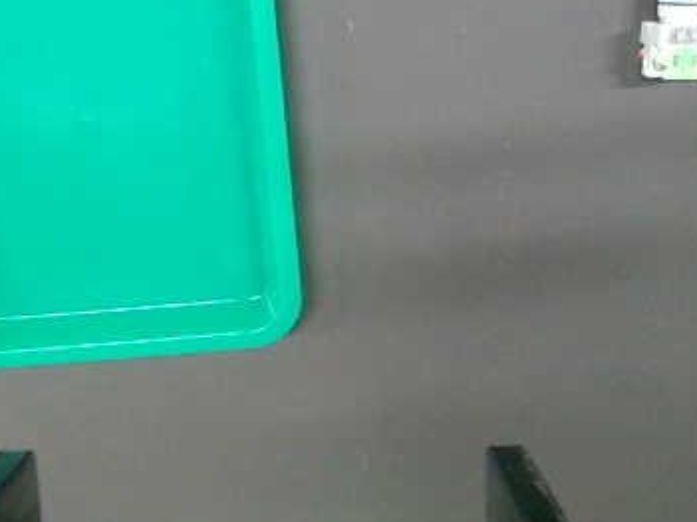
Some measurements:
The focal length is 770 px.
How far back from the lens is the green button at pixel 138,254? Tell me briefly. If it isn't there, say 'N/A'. N/A
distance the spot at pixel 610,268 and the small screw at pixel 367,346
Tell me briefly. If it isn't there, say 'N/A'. N/A
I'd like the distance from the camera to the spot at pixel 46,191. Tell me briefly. I'd estimate 514 millimetres.
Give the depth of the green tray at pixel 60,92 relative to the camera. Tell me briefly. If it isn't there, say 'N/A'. Somewhere near 489 millimetres.
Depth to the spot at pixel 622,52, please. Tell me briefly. Estimated at 503 millimetres.
